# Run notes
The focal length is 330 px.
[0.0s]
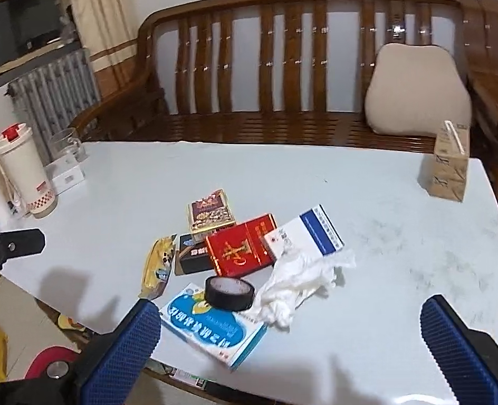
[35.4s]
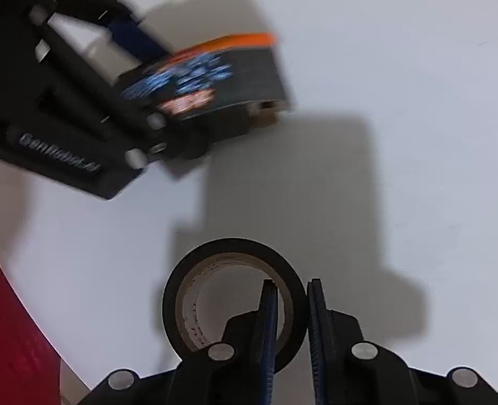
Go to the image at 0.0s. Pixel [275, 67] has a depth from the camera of 1.401 m.
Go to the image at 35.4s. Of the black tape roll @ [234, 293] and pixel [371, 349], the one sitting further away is the black tape roll @ [234, 293].
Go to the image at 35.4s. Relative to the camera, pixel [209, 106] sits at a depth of 0.140 m.
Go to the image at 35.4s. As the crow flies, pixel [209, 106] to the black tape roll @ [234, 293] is 0.087 m.
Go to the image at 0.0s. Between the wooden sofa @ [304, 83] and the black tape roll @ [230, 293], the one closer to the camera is the black tape roll.
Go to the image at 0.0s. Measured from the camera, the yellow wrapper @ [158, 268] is 0.394 m away.
